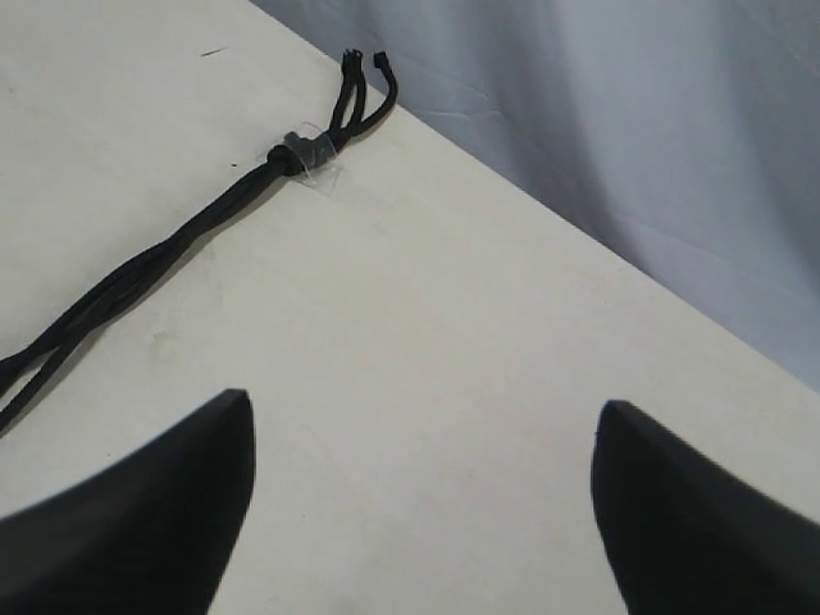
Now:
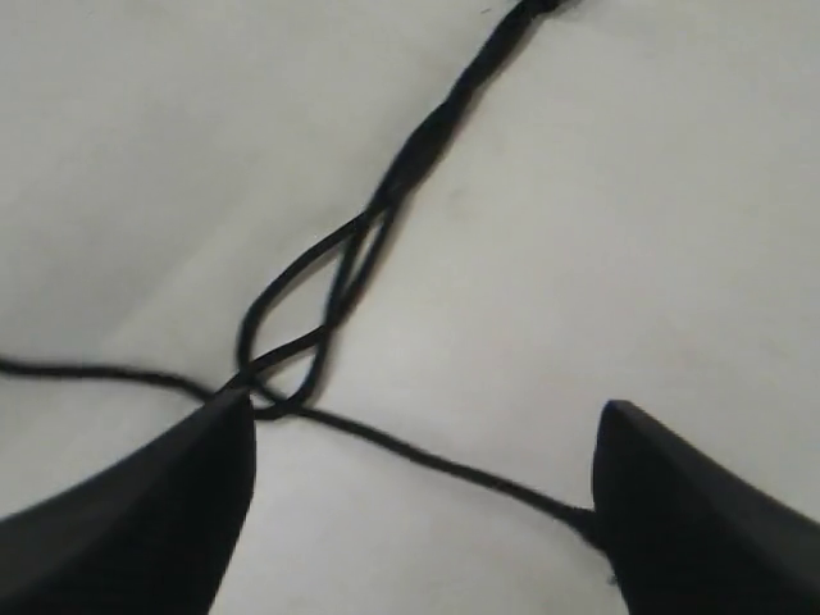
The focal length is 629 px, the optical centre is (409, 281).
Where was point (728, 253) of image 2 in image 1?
[409, 408]
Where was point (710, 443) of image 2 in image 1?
[374, 598]
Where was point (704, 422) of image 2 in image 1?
[370, 576]
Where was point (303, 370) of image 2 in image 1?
out of view
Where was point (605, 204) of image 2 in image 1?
[306, 357]
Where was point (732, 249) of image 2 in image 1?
[413, 405]
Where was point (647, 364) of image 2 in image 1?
[325, 517]
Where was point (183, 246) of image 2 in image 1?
out of view
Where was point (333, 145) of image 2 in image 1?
[29, 276]
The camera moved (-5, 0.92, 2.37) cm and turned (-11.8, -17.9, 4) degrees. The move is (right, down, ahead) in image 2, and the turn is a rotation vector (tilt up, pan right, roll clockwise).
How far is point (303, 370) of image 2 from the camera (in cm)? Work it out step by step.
Match in image 1: out of view, so can't triangulate
Depth ≈ 30.9 cm
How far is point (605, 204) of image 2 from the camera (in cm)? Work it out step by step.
Match in image 1: (306, 357)
Lens distortion: small
Without the rotation = (306, 357) rotated by (11.8, 17.9, -4) degrees = (506, 226)
Disparity in x = 506 - 605 = -99 px
Pixels from centre = 506 - 409 = 97 px
Depth = (focal length * move right - pixels from centre * move ahead) / disparity = (629 * (-5) - 97 * 2.37) / (-99) = (-3145 - 229.89) / (-99) = -3374.89 / (-99) = 34.1 cm
